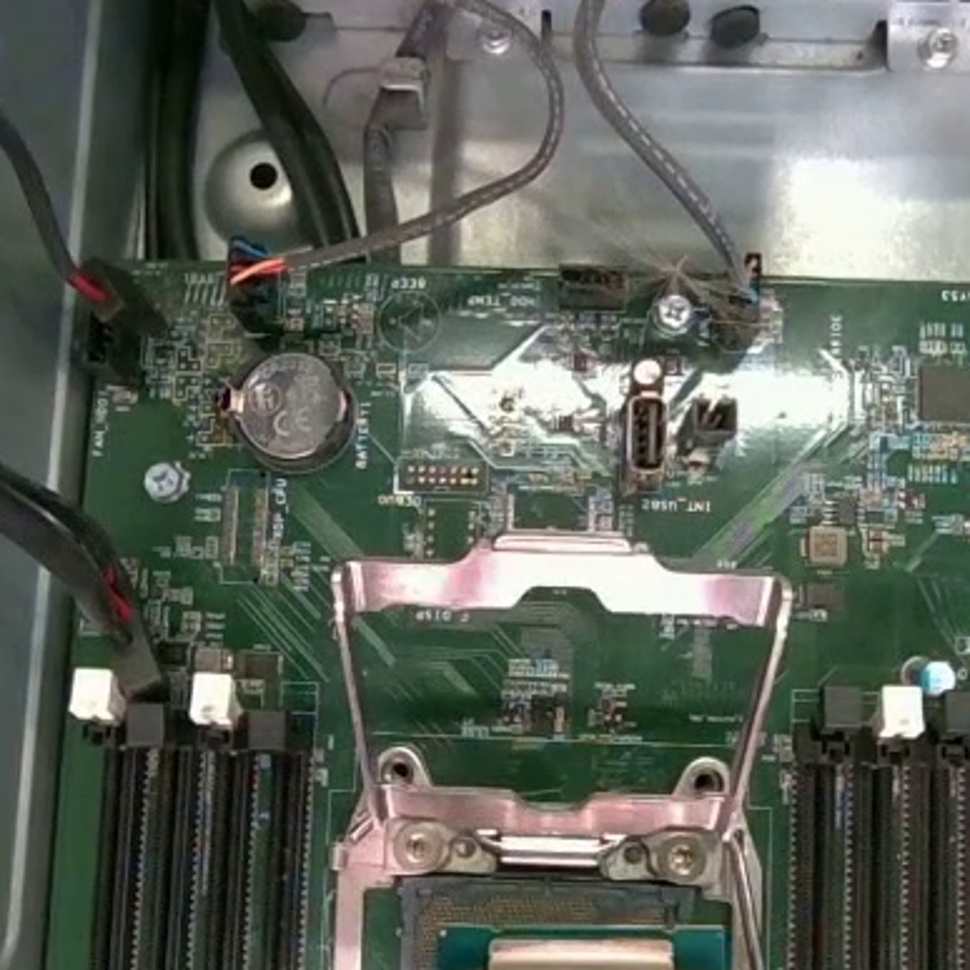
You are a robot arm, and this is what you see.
Q: How wide is the coin battery located at [299, 409], so I know how far to open the claw (cm)?
A: 2.1 cm
